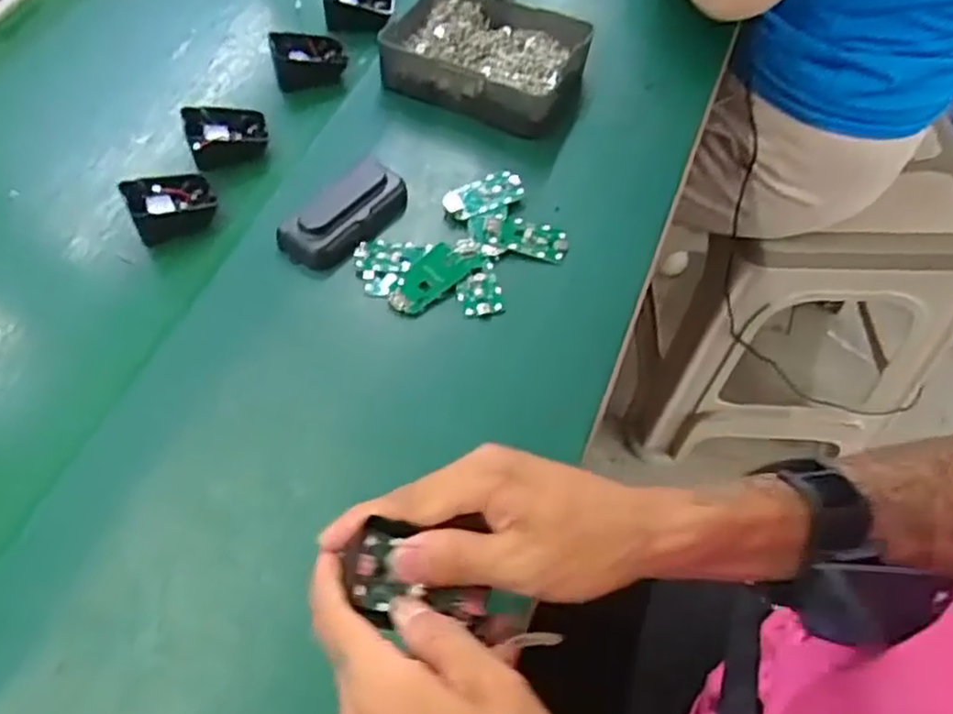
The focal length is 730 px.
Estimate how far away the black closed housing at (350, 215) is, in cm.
55.8
